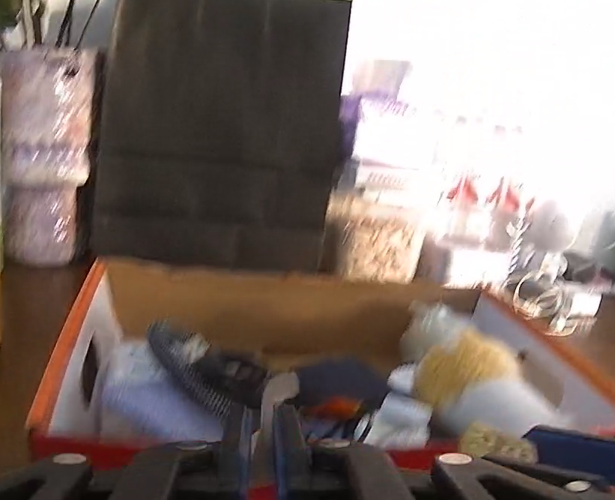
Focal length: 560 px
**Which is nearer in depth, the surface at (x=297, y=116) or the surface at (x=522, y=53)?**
The surface at (x=297, y=116).

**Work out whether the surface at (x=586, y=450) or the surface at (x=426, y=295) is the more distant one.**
The surface at (x=426, y=295).

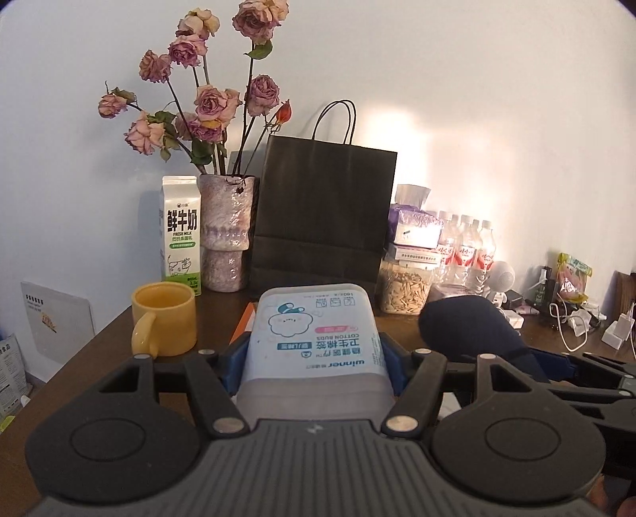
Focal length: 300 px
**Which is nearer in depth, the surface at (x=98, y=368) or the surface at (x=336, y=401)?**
The surface at (x=336, y=401).

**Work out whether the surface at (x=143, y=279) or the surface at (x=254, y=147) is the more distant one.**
The surface at (x=143, y=279).

